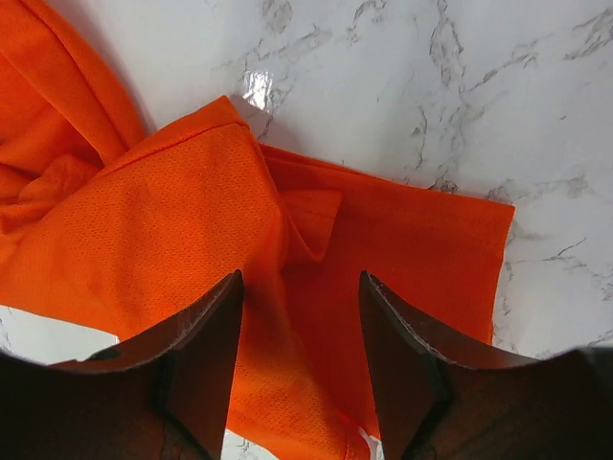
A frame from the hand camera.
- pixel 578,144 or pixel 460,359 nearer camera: Pixel 460,359.
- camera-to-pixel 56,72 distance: 15.4 centimeters.
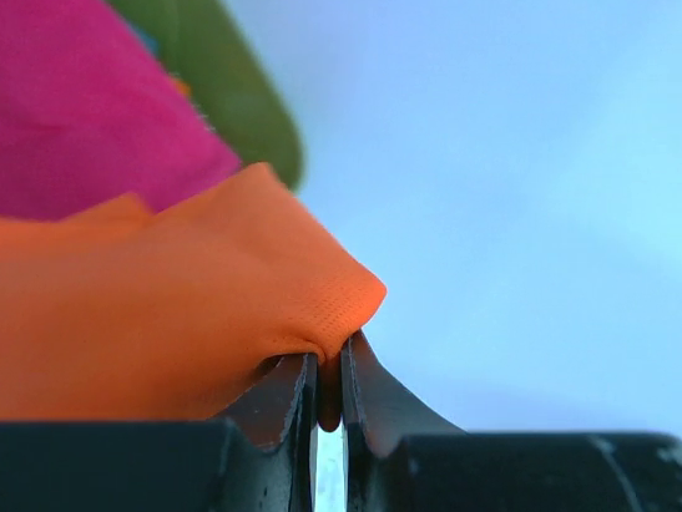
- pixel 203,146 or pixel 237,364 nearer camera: Pixel 237,364.
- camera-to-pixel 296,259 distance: 15.6 centimeters.
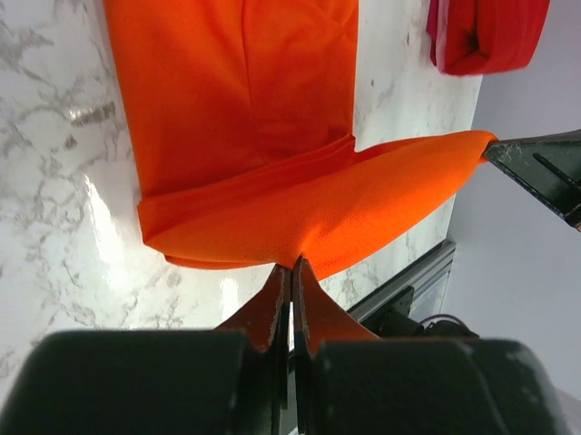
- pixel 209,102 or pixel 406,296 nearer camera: Pixel 209,102.
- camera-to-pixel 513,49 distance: 41.2 centimeters.
